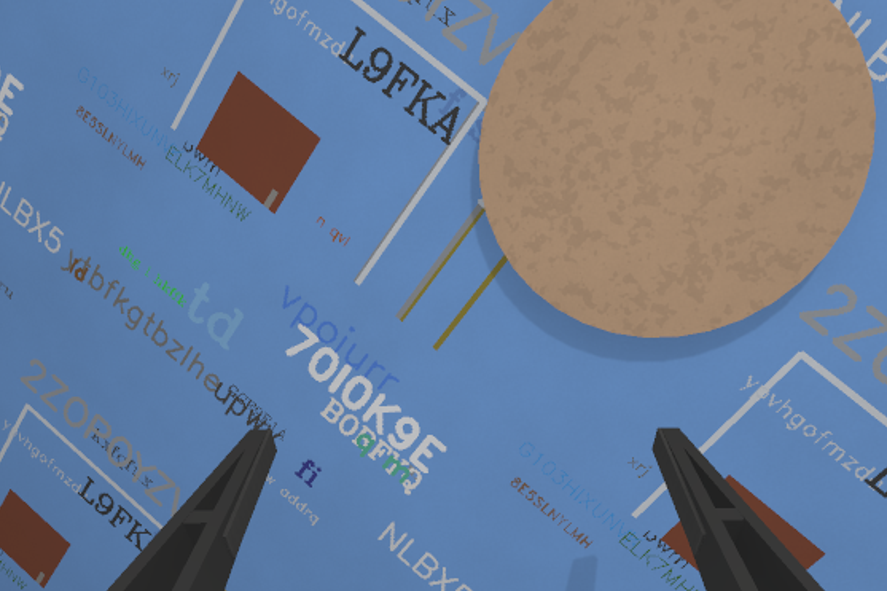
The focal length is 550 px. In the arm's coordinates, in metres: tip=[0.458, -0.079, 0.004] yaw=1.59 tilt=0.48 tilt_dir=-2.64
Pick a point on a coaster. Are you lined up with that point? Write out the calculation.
Coaster: pixel (675, 145)
Going straight down, the gripper lands at: (493, 399)
Error right in the picture ≈ 0.043 m
Error up in the picture ≈ 0.065 m
Picture right, in the arm's axes = (cos(yaw), sin(yaw)) = (cos(1.59), sin(1.59)) = (-0.019, 1.000)
Picture up, in the arm's axes = (-sin(yaw), cos(yaw)) = (-1.000, -0.019)
Move = error right * picture right + error up * picture up = 0.043 * (-0.019, 1.000) + 0.065 * (-1.000, -0.019) = (-0.066, 0.042) m
Target = tip + move = (0.458, -0.079) + (-0.066, 0.042) = (0.392, -0.037) m
Distance to move = sqrt((-0.066)^2 + 0.042^2) = 0.078 m
Lined up (within 0.02 m)? 0.078 >= 0.02, so no
